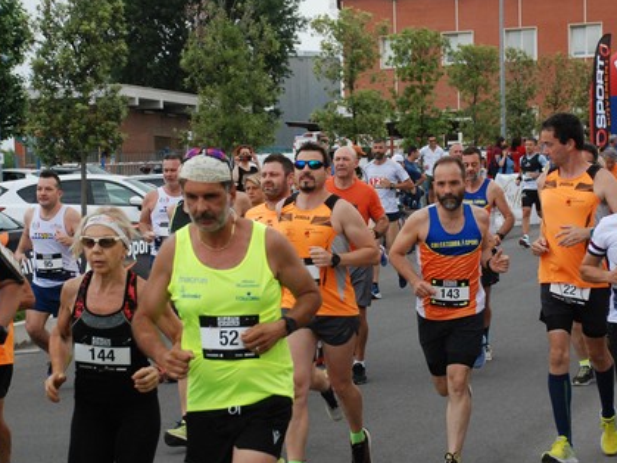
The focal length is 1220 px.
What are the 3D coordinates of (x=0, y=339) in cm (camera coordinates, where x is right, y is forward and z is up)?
(-137, 547, -48)

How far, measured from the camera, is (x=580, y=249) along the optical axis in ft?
27.0

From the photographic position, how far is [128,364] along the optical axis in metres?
5.59

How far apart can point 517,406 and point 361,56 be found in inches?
992

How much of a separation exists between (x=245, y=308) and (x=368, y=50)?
97.3 ft

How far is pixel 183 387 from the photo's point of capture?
27.1 ft

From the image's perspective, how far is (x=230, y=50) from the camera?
33.4 m

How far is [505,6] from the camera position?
58.7 meters

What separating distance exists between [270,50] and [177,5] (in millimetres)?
25890

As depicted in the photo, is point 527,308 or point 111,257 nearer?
point 111,257

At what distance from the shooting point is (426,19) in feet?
195

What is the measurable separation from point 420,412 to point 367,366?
7.05 ft

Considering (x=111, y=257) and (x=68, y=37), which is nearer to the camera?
(x=111, y=257)

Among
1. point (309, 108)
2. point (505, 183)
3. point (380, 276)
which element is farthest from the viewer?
point (309, 108)

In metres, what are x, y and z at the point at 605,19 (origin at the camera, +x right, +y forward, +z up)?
(14.04, 57.12, 9.98)

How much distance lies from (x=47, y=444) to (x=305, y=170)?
9.56ft

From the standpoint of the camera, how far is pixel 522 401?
967cm

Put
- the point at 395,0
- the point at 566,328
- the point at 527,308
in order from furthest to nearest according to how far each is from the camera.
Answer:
the point at 395,0 > the point at 527,308 > the point at 566,328

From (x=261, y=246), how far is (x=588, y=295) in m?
3.59

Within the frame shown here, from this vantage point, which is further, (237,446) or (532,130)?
(532,130)

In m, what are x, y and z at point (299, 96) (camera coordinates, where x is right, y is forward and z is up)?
(-0.55, 76.73, 8.47)

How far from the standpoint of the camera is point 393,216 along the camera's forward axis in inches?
701

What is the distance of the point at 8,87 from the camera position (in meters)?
44.4
